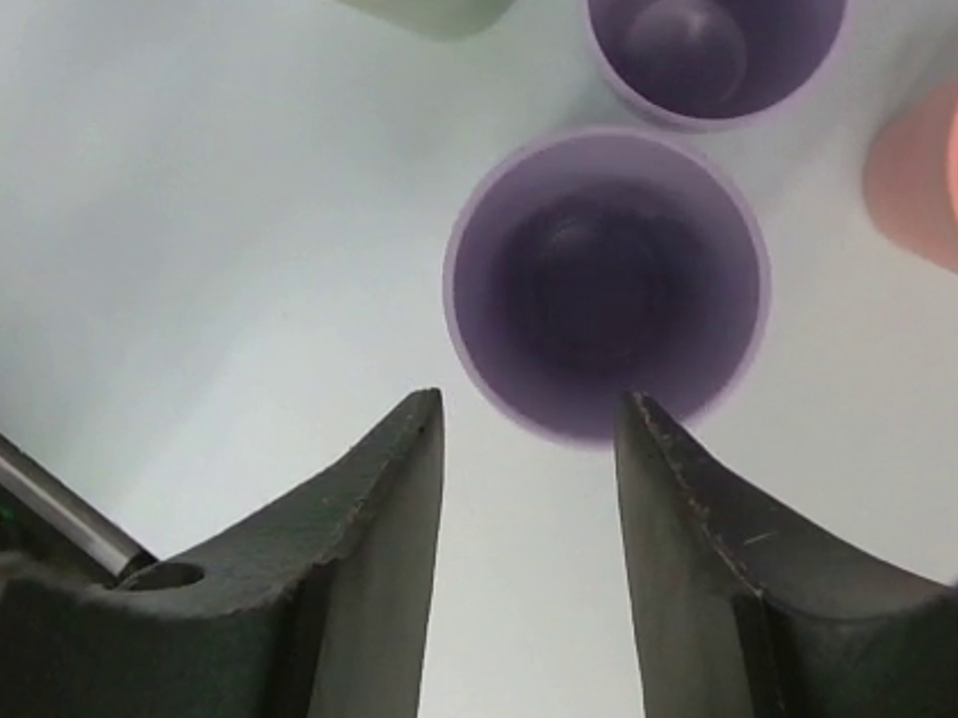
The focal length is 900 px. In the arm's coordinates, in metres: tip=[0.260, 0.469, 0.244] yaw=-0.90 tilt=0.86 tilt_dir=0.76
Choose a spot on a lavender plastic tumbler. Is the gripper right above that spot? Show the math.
Lavender plastic tumbler: at (607, 260)
Going straight down, the gripper lands at: (589, 337)
Offset right in the image ≈ 0.007 m
Offset up in the image ≈ 0.030 m
Image right, in the arm's axes = (cos(yaw), sin(yaw)) = (cos(-0.90), sin(-0.90)) = (0.622, -0.783)
Image up, in the arm's axes = (-sin(yaw), cos(yaw)) = (0.783, 0.622)
Move = offset right · image right + offset up · image up = 0.007 · (0.622, -0.783) + 0.030 · (0.783, 0.622) = (0.028, 0.013) m
New position = tip + move = (0.260, 0.469) + (0.028, 0.013) = (0.288, 0.482) m
Length of the move = √(0.028² + 0.013²) = 0.031 m
Lined up (within 0.02 m)? 0.031 ≥ 0.02, so no
